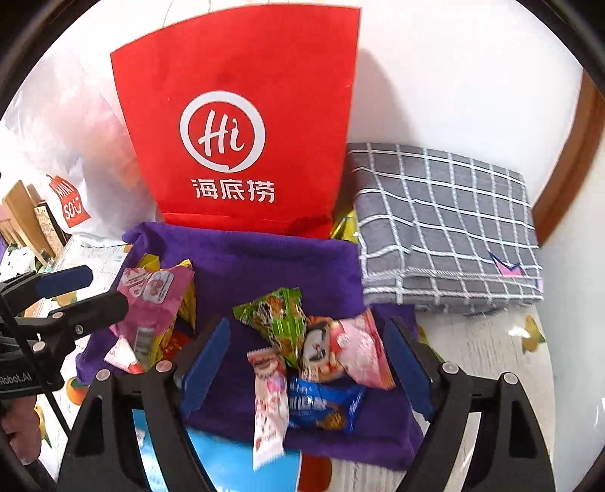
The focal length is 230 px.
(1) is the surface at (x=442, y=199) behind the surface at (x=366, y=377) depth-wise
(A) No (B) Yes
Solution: B
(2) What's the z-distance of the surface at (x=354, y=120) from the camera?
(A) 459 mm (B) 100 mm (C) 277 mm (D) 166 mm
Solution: C
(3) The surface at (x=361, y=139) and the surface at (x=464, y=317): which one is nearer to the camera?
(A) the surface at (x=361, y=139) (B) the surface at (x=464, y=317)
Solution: B
